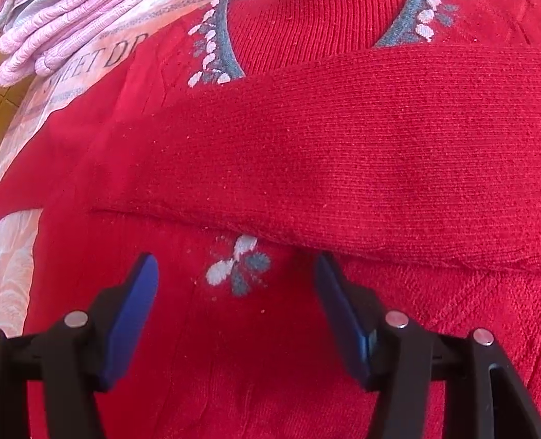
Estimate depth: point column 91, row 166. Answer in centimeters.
approx. 22.7cm
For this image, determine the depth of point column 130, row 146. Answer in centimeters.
approx. 20.9cm
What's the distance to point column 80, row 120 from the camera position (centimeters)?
approx. 26.9cm
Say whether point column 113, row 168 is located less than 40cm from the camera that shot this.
yes
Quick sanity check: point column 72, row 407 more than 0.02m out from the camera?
yes
